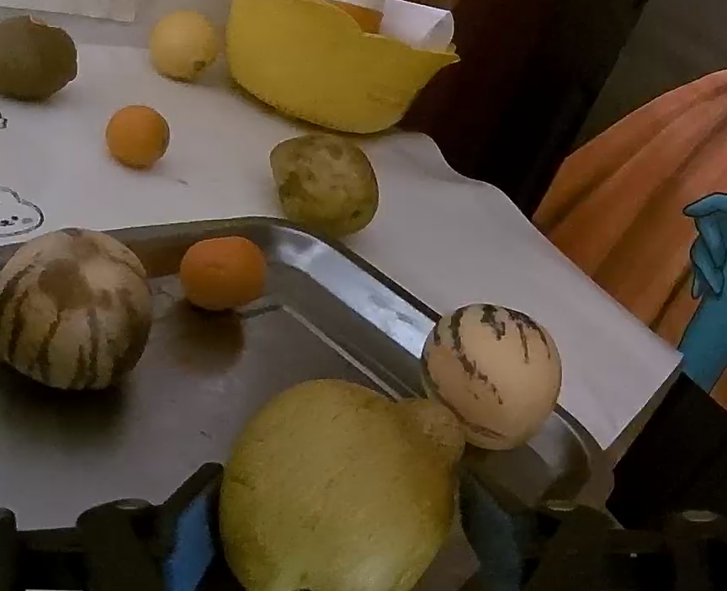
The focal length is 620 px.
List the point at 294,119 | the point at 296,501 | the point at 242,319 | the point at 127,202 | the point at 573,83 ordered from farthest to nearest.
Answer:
the point at 573,83, the point at 294,119, the point at 127,202, the point at 242,319, the point at 296,501

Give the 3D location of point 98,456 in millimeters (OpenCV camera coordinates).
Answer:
(-75, 45, 164)

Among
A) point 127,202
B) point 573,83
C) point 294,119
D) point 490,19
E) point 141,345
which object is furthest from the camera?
point 573,83

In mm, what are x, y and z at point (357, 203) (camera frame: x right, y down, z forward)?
(-3, -47, 321)

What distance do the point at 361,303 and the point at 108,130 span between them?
0.17m

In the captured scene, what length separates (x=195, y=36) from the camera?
459 millimetres

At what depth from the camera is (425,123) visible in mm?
647

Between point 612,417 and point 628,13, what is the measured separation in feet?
1.78

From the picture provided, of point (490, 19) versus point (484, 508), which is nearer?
point (484, 508)

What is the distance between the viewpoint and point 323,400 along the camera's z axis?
5.18 inches

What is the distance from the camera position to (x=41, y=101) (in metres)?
0.35

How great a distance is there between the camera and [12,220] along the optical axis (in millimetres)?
238

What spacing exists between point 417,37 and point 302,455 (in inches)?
17.82

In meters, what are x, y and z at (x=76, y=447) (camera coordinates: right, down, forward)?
(-0.082, 0.043, 0.163)

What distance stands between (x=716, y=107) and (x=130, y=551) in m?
0.72

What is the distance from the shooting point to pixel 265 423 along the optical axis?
0.13 metres

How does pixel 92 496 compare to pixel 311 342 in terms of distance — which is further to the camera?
pixel 311 342

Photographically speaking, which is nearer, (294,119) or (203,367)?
(203,367)

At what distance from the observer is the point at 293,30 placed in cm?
43.2

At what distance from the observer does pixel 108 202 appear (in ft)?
0.93

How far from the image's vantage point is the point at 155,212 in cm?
29.2

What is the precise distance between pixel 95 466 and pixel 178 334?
7.2 centimetres

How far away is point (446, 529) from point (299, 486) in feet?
0.11
